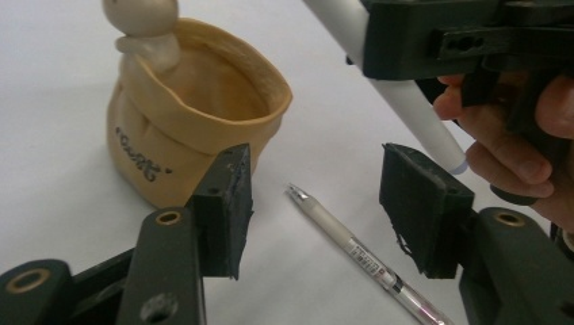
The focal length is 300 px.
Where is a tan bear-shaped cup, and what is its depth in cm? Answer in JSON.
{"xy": [199, 102], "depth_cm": 18.2}
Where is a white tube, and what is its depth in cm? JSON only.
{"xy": [341, 14], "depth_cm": 9.1}
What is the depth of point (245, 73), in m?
0.17
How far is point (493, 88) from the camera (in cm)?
14.6
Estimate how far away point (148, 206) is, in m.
0.16
